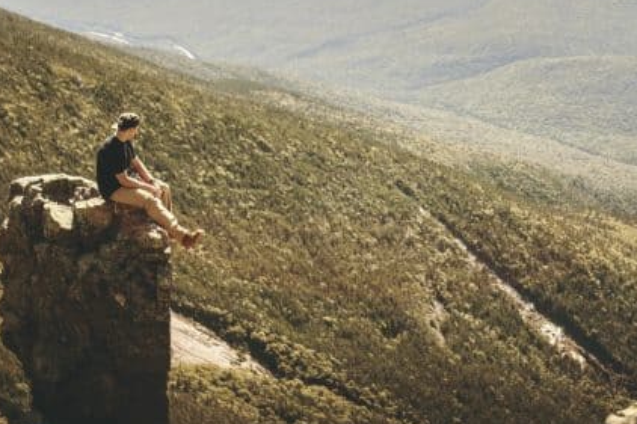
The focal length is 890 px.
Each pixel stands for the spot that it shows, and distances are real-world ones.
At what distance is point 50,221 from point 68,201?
1.52m

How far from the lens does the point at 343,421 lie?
138ft

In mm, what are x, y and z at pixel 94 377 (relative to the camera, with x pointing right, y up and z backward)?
(-5420, -4024, -22558)

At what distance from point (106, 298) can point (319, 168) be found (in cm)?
5766

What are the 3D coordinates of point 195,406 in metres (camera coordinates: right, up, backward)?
(-4.77, -7.61, -36.02)

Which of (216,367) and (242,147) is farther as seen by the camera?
(242,147)

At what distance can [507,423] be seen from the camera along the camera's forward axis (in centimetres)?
4832

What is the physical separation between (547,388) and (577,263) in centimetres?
2125

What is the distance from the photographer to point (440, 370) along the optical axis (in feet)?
172

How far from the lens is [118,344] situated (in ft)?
72.8

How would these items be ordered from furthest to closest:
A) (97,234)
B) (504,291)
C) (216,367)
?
(504,291) → (216,367) → (97,234)

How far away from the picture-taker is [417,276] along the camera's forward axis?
65.7 metres

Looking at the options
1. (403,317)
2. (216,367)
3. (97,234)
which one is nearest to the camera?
(97,234)

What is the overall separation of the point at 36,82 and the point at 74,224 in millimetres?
49489

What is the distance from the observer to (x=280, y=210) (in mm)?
67887

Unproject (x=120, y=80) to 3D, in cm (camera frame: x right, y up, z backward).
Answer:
(-1664, 1111, -7658)

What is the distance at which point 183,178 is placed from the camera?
6535 centimetres

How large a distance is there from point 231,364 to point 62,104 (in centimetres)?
3085

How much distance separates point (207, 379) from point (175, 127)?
3573 centimetres

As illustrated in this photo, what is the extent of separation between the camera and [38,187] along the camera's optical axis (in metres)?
23.6

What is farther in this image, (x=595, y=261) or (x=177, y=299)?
(x=595, y=261)

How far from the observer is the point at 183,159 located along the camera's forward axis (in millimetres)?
68072

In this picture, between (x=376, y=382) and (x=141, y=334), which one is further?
(x=376, y=382)
